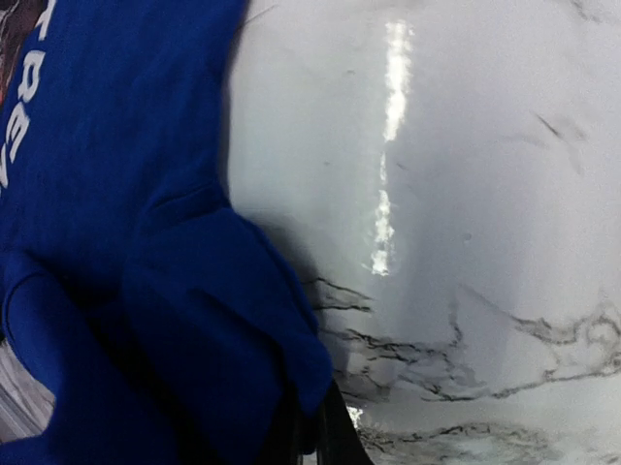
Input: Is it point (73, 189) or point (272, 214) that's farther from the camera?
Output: point (73, 189)
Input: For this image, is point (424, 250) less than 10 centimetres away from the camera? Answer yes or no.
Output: yes
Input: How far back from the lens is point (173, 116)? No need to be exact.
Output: 9 centimetres
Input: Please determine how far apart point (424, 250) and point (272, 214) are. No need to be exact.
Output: 4 centimetres
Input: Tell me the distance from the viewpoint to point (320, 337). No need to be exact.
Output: 9 centimetres
